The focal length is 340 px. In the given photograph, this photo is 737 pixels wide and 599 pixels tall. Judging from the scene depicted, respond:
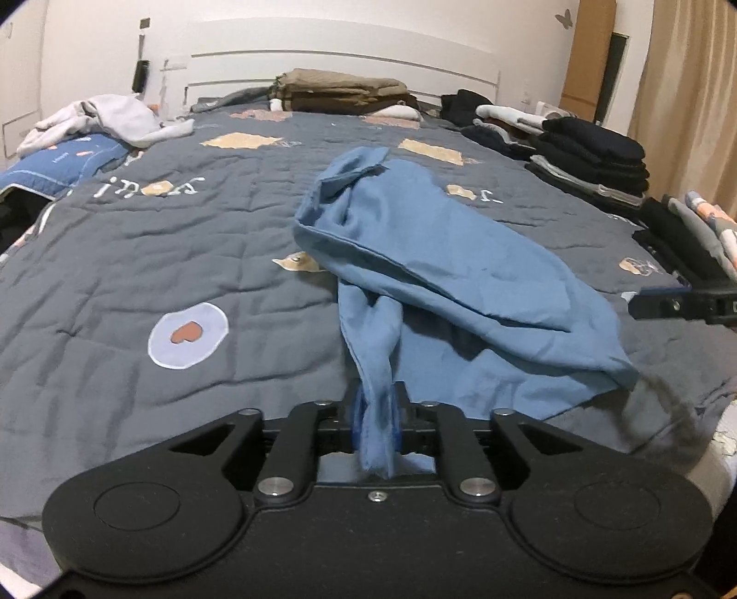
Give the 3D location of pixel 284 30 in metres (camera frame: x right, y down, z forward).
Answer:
(-0.451, -1.328, 1.237)

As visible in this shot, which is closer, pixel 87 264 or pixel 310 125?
pixel 87 264

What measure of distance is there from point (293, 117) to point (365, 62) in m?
0.651

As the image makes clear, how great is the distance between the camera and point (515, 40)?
1.497 meters

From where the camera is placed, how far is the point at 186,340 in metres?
0.225

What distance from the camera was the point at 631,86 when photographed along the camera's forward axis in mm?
1242

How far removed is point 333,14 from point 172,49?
85.0 cm

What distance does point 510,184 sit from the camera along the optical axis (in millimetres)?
749

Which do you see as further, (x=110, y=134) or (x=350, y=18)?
(x=350, y=18)

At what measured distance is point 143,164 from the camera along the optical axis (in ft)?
1.774

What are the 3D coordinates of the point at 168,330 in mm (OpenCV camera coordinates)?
(-160, 20, 229)

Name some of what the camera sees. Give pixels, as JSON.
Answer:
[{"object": "blue garment", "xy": [442, 272]}]

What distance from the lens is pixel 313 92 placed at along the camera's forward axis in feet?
4.009

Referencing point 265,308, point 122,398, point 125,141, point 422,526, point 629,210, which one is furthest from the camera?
point 629,210

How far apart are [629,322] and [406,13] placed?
1.840 m

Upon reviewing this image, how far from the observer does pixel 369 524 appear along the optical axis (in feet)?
0.165

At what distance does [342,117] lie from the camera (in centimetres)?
122.0

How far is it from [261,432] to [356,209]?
0.280m
